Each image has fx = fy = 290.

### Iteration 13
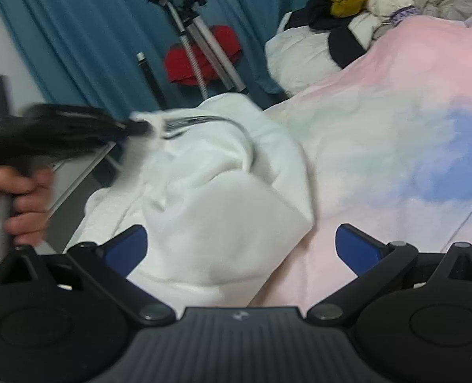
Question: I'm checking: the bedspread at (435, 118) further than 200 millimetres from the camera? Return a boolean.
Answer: true


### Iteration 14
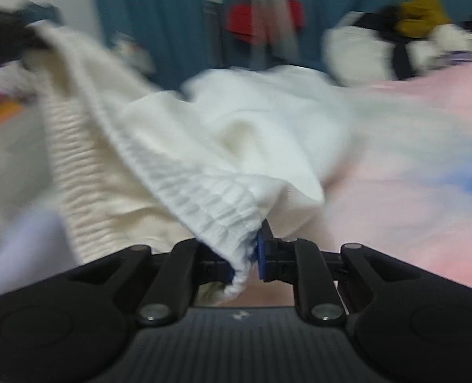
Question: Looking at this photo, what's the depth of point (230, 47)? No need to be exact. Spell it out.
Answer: one thousand five hundred nine millimetres

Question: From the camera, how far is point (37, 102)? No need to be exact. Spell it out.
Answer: one thousand seventy-four millimetres


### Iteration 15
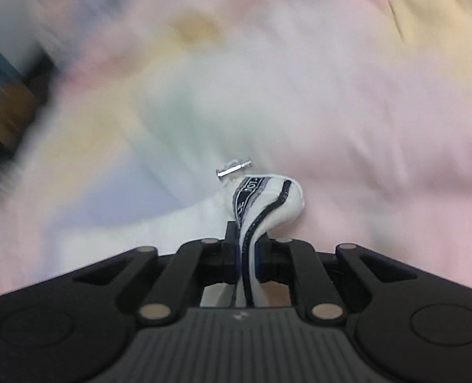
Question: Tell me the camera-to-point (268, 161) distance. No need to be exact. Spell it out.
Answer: two hundred eighteen millimetres

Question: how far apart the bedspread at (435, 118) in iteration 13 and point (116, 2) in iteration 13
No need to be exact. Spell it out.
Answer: one thousand six hundred seventy-one millimetres

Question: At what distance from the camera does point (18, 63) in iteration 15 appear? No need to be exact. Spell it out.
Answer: one thousand two hundred eighty-two millimetres

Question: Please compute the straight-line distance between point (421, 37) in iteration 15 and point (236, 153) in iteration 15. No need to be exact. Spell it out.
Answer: two hundred six millimetres

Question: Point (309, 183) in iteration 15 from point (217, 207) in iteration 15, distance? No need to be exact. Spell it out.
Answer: seventy-seven millimetres

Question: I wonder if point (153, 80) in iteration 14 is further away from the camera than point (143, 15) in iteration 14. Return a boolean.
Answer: true

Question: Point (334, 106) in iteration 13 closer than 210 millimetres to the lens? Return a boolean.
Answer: false

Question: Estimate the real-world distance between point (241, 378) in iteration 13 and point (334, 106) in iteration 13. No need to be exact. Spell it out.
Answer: four hundred nine millimetres

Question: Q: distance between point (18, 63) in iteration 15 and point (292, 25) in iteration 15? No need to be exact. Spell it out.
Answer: one thousand seven hundred fifty-three millimetres

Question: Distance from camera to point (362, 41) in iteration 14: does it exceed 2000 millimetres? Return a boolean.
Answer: false

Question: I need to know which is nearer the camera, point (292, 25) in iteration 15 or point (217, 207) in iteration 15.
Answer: point (217, 207) in iteration 15

